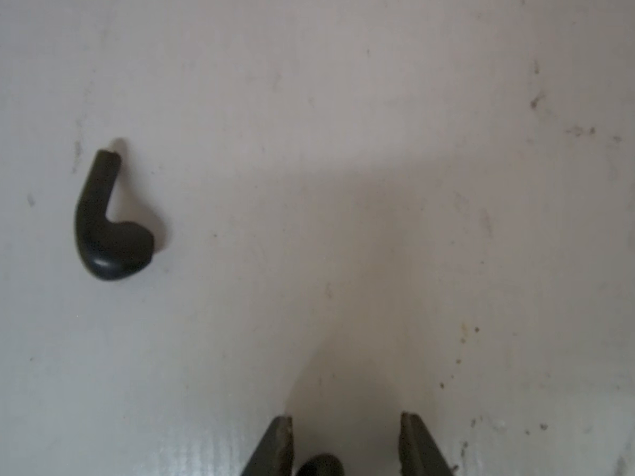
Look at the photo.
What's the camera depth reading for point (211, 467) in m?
0.101

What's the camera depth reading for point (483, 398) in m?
0.097

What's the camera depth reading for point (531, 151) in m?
0.098

